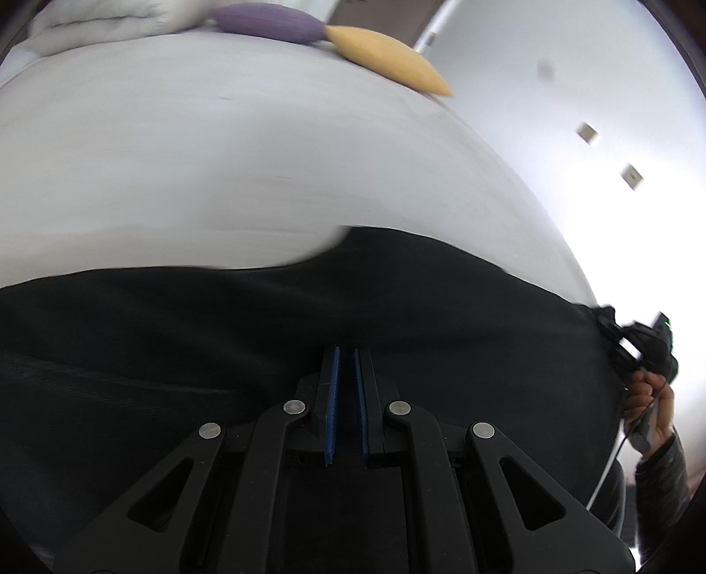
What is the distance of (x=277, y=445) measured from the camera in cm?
5.8

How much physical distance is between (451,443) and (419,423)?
0.012 meters

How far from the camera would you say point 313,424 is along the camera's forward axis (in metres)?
0.071

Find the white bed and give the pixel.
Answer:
(220,154)

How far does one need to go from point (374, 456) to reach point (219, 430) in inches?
1.65

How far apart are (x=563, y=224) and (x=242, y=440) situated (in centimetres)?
158.0

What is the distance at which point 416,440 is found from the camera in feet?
0.198

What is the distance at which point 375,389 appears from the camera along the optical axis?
0.086m

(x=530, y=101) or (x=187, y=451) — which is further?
(x=530, y=101)

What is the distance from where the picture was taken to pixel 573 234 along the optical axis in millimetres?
1041

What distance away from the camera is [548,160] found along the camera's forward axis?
1149 millimetres

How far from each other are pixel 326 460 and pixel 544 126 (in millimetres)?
1903

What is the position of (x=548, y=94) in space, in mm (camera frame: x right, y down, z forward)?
(1255, -1232, 1059)

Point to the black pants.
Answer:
[264,331]

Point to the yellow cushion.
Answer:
[388,58]

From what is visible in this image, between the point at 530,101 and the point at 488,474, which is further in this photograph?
the point at 530,101

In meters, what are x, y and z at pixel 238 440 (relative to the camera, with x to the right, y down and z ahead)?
(-0.031, 0.041, 0.063)

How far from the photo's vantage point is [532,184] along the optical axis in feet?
4.144

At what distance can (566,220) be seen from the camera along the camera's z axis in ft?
3.536

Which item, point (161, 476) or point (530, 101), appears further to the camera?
point (530, 101)
